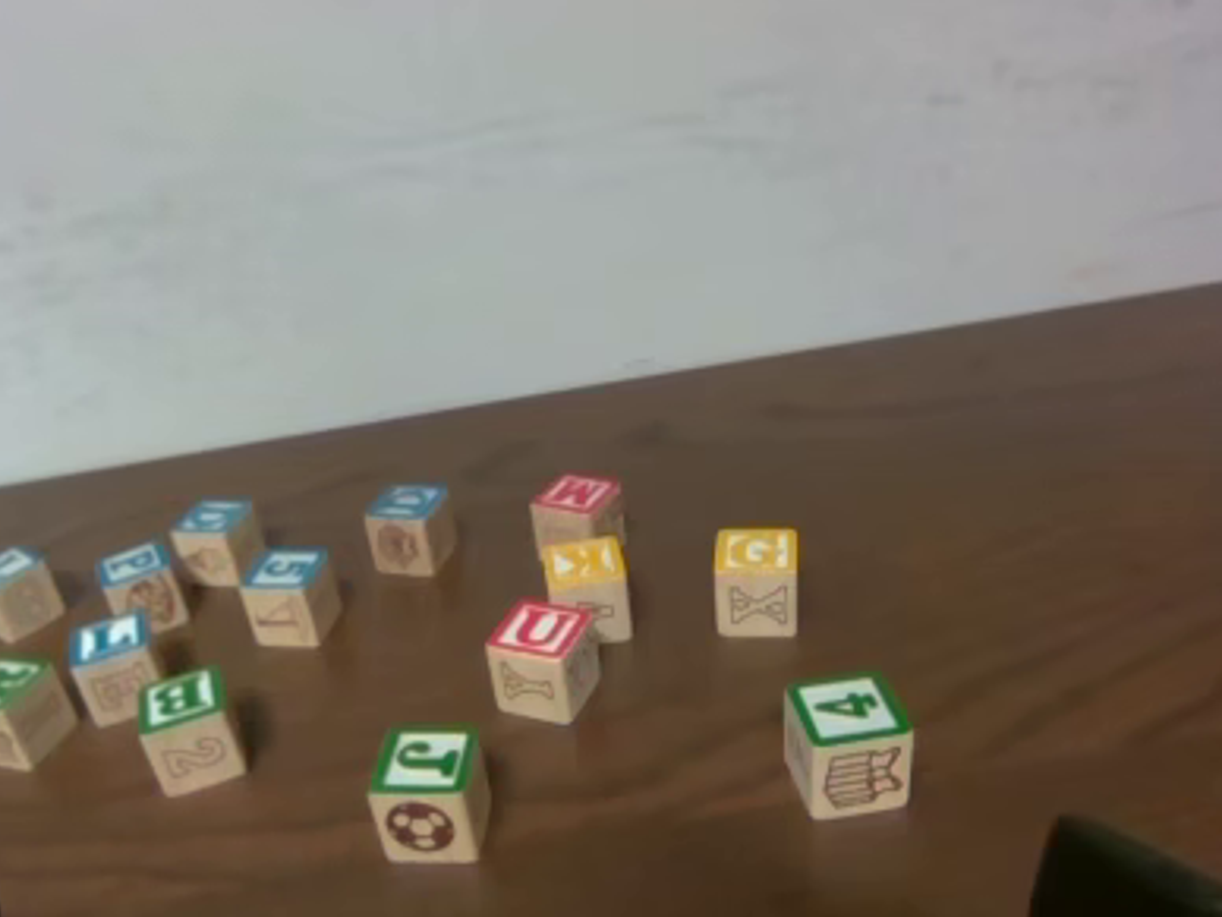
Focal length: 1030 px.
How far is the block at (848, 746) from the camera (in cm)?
31.3
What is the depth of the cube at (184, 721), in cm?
37.4
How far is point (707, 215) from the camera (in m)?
0.573
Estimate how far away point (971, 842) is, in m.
0.297
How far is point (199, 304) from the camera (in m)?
0.584
